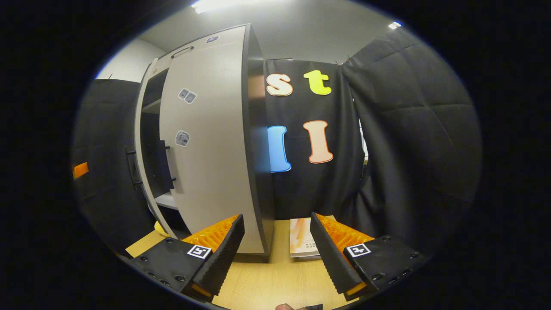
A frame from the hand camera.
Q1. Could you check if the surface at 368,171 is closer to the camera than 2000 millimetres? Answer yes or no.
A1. yes

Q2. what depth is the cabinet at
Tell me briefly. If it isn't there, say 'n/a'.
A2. 303 millimetres from the camera.

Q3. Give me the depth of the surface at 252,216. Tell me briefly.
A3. 356 millimetres or so.

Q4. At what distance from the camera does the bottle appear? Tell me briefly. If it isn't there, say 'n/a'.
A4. n/a

